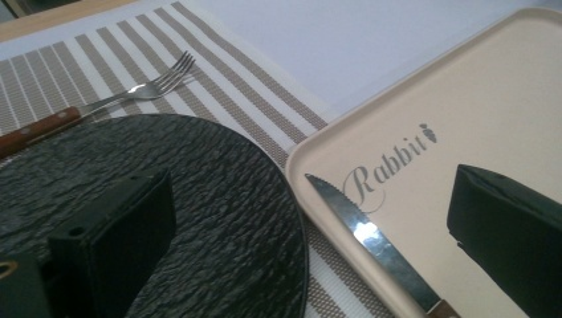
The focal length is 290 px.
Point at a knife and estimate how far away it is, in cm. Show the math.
Position in the image: (367, 233)
Endpoints: (372, 254), (388, 240)
Span in the image = √((388 - 372)² + (254 - 240)²) = 21 px
True span ≈ 1.4 cm
Depth = focal length × true span / span in the image = 290 × 1.4 / 21 = 19.3 cm
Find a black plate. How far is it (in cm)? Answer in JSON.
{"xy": [231, 273], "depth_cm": 15.8}
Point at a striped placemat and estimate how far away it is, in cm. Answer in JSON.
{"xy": [236, 92], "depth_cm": 26.0}
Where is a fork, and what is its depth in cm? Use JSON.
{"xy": [155, 89], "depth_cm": 26.1}
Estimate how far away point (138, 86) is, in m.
0.262
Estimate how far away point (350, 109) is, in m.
0.249
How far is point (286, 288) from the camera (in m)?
0.146
